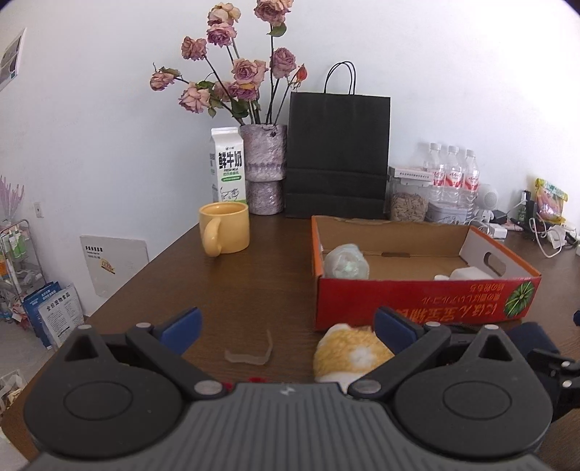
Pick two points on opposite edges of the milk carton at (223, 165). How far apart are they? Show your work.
True size ~ 8.2 cm
Edge pixels: (210, 166), (244, 164)
Size in the image = sqrt((244 - 210)**2 + (166 - 164)**2) = 34 px
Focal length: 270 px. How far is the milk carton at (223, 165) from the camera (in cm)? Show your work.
Distance = focal length * true size / size in the image = 270 * 8.2 / 34 = 65.1 cm
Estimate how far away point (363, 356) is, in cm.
18.9
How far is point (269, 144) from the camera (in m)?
0.64
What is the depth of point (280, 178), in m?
0.68
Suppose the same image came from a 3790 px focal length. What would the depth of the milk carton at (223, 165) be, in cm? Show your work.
Distance = focal length * true size / size in the image = 3790 * 8.2 / 34 = 914.1 cm
